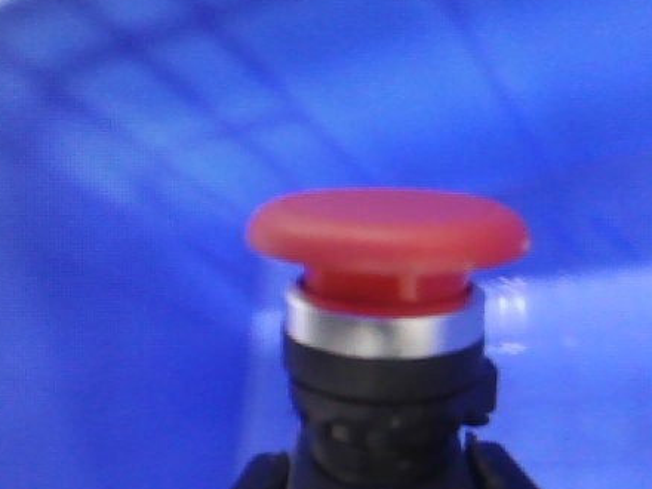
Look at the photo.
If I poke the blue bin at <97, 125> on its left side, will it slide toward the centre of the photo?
Yes.

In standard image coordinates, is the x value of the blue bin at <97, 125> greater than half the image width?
No.

